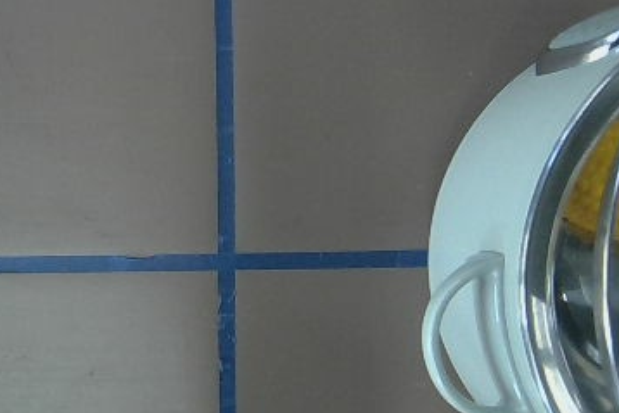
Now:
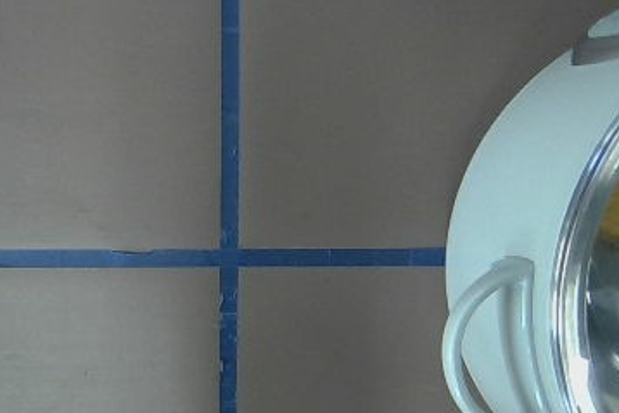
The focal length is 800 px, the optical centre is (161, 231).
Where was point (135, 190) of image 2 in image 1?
[137, 199]
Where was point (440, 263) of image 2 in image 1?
[424, 263]
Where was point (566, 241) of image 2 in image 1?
[530, 234]
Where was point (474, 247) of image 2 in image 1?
[452, 245]
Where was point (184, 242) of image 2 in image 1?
[183, 248]
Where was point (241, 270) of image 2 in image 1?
[238, 273]
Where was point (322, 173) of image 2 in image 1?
[312, 181]
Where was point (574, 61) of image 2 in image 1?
[538, 71]
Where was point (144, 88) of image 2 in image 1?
[144, 104]
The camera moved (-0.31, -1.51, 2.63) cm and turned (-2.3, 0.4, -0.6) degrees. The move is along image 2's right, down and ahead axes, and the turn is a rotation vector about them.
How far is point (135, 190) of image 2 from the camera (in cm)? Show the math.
Match in image 1: (137, 199)
Lens distortion: small
Corrected for the turn = (137, 199) rotated by (2.3, -0.4, 0.6) degrees = (132, 166)
Disparity in y = 166 − 190 = -24 px
Pixels from centre = 166 − 231 = -65 px
Depth = (focal length × move down − pixels from centre × move ahead) ÷ disparity = (800 × (-1.51) − (-65) × 2.63) ÷ (-24) = (-1208 − (-170.95)) ÷ (-24) = -1037.05 ÷ (-24) = 43.2 cm
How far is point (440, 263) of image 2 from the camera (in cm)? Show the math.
Match in image 1: (424, 263)
Lens distortion: small
Corrected for the turn = (424, 263) rotated by (2.3, -0.4, 0.6) degrees = (417, 234)
Disparity in y = 234 − 263 = -29 px
Pixels from centre = 234 − 231 = 3 px
Depth = (focal length × move down − pixels from centre × move ahead) ÷ disparity = (800 × (-1.51) − 3 × 2.63) ÷ (-29) = (-1208 − 7.89) ÷ (-29) = -1215.89 ÷ (-29) = 41.9 cm
